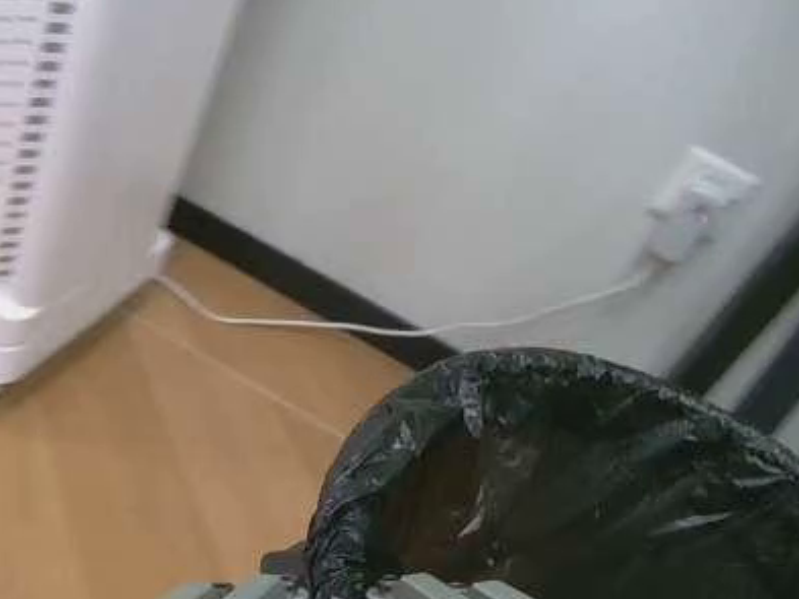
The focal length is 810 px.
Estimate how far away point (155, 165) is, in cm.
79.1
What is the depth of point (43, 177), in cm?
62.3
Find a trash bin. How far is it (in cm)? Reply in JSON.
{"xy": [793, 563], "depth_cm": 25.0}
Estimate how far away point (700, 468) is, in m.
0.260
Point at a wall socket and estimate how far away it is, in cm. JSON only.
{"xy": [706, 187], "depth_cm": 91.5}
